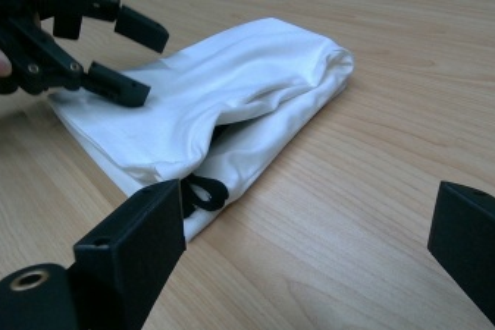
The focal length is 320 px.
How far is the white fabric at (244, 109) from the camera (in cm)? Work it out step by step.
Real size ≈ 18.7 cm
Edges: (99, 164), (351, 70)
Size in the image = √((351 - 99)² + (164 - 70)²) = 269 px
Depth = focal length × real size / size in the image = 320 × 18.7 / 269 = 22.2 cm
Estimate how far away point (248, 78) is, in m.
0.229
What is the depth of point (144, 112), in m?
0.227
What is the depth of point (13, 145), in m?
0.252
